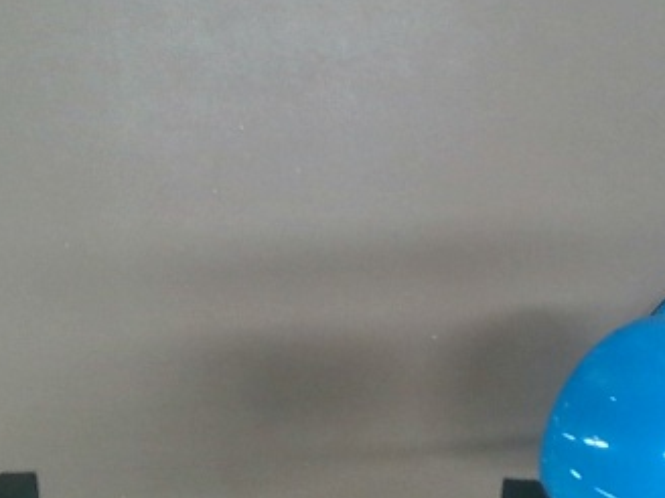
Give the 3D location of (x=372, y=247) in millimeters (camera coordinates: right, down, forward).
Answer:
(28, -1, 555)

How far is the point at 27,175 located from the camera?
542 mm

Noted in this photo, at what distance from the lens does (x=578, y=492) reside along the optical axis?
359 millimetres

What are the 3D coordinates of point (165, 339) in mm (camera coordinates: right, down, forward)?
(-119, 64, 563)

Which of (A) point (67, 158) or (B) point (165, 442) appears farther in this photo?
(B) point (165, 442)

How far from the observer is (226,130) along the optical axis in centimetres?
53.9

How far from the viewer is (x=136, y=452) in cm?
57.6

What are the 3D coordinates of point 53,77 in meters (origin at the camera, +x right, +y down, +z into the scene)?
(-0.191, -0.118, 0.531)

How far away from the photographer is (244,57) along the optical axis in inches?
20.91

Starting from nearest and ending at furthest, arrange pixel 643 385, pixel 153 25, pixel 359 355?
pixel 643 385, pixel 153 25, pixel 359 355

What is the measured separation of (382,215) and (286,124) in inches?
3.62

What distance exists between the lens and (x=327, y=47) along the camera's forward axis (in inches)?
20.91

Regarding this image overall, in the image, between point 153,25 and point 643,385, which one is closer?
point 643,385

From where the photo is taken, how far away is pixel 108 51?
52.8 centimetres

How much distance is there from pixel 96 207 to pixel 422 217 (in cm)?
22.8

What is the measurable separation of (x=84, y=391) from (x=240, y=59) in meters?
0.262

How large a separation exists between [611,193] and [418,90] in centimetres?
15.5

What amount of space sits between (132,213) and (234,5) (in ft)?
0.526

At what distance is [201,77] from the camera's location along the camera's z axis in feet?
1.748

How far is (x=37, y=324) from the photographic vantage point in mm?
559

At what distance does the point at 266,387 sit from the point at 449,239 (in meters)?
0.168

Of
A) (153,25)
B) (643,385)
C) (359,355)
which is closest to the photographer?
(643,385)
